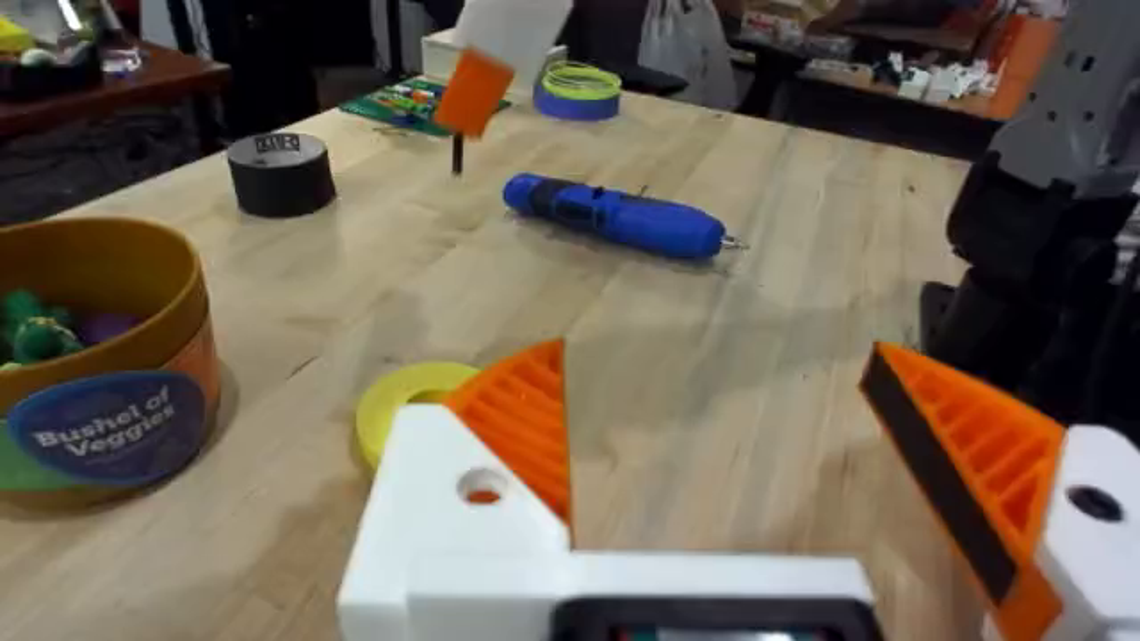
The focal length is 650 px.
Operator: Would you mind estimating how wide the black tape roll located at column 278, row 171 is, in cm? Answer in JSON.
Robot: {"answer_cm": 8.4}
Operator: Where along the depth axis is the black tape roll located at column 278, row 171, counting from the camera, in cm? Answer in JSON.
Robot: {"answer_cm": 56.0}
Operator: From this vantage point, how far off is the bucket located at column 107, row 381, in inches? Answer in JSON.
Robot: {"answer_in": 11.1}
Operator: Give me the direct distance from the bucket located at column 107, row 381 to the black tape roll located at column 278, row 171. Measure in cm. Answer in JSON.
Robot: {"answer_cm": 32.4}
